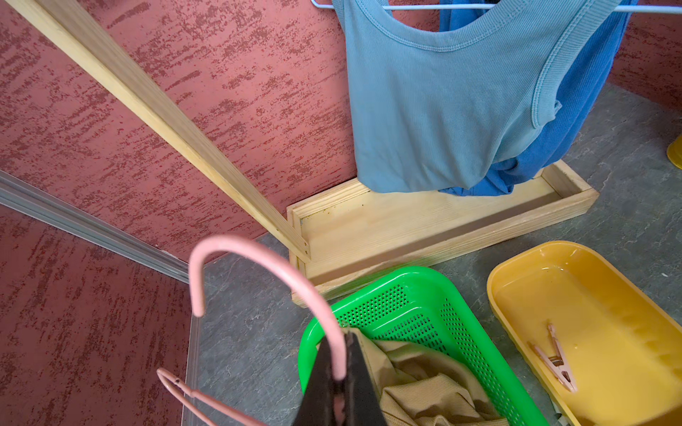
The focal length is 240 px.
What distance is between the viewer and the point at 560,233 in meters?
0.432

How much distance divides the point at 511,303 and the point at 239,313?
22.02 inches

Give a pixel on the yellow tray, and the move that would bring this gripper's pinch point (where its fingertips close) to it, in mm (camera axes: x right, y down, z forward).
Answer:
[609,294], offset (392, 63, 251)

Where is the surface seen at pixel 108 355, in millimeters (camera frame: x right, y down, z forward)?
(-444, 261, 461)

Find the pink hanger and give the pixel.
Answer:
[235,250]

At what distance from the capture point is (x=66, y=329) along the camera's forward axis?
1.382ft

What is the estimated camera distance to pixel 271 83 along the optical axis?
0.426 metres

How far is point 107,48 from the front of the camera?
0.752 feet

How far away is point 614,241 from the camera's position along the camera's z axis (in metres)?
0.400

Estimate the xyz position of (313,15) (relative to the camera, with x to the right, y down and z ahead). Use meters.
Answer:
(-0.038, -0.287, 0.374)

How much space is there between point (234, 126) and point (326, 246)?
1.028 feet

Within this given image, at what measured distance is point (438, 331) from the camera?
1.349 feet

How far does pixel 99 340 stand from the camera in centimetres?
45.7

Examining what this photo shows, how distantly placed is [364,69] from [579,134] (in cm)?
50.6

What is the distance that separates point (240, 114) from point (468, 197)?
494mm

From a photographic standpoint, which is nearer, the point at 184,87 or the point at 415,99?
the point at 415,99

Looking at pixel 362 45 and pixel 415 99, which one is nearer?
pixel 362 45

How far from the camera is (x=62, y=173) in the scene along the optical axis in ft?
1.432

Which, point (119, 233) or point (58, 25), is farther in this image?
point (119, 233)
